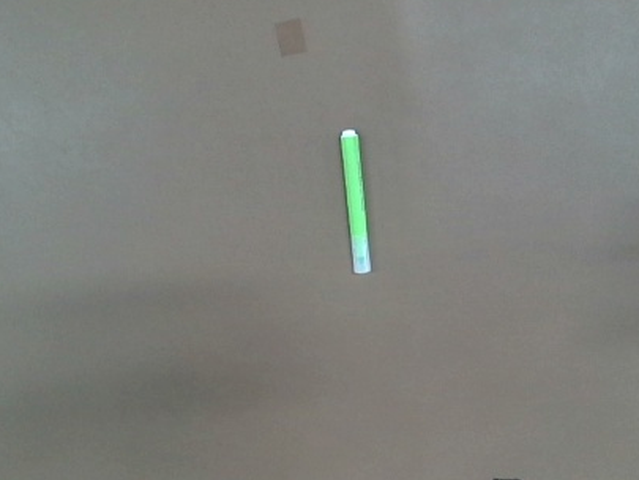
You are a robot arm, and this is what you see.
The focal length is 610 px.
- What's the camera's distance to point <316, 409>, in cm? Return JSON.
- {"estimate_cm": 60}
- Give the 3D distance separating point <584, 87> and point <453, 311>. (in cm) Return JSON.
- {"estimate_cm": 24}
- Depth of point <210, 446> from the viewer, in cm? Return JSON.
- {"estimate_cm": 62}
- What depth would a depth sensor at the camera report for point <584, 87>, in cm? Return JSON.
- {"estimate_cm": 55}
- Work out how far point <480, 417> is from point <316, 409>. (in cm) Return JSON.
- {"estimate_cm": 16}
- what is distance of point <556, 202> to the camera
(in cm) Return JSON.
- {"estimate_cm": 56}
